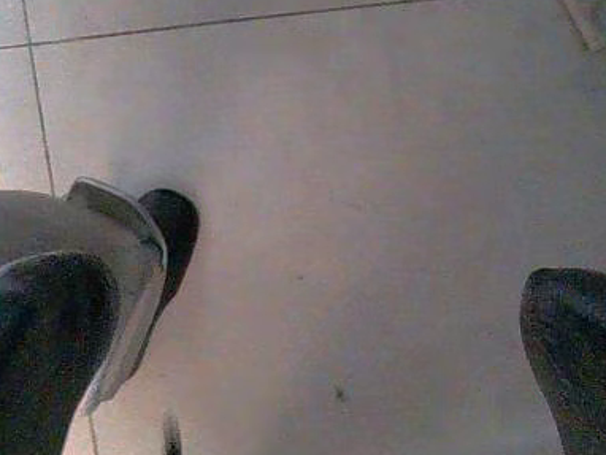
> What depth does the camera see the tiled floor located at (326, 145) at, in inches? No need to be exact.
25
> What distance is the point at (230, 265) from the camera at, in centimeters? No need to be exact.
63
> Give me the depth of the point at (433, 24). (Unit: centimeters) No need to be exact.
62
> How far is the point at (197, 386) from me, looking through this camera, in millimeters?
648
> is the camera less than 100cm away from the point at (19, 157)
Yep
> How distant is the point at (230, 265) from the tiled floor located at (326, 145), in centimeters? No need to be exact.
15
